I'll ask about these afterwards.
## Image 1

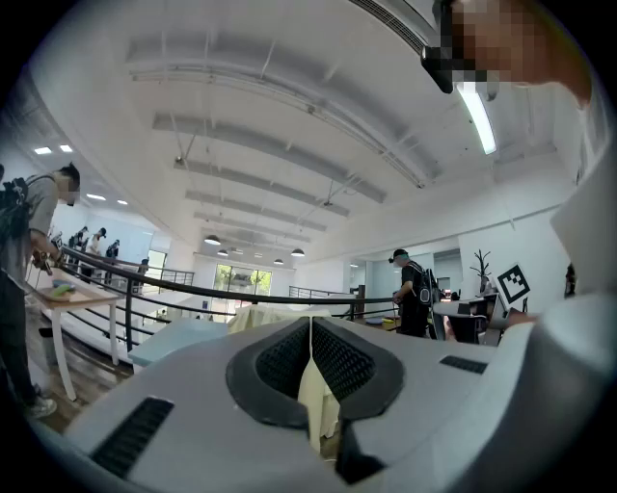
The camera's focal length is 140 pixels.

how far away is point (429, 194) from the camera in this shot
About 9.4 feet.
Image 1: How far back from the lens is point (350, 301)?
About 6.9 feet.
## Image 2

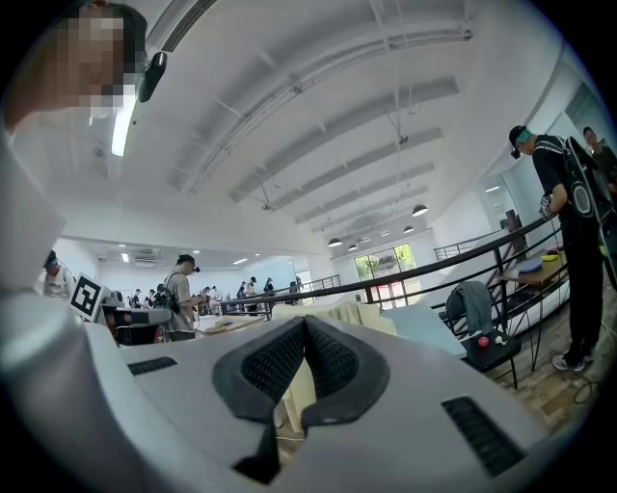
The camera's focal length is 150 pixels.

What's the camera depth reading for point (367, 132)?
About 8.5 feet.
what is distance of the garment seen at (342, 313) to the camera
About 1.2 feet.
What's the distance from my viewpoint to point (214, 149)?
About 6.4 feet.
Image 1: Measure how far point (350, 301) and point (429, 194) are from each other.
About 10.7 feet.
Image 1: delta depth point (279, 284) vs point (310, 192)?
About 9.5 feet.
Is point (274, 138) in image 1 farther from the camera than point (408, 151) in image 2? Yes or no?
No.
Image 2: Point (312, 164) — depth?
About 11.3 feet.
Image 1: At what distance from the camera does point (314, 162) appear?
About 9.6 feet.
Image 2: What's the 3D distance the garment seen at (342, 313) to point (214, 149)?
About 9.6 feet.
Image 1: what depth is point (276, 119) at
About 6.6 feet.
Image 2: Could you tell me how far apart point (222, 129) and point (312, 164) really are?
About 7.4 feet.
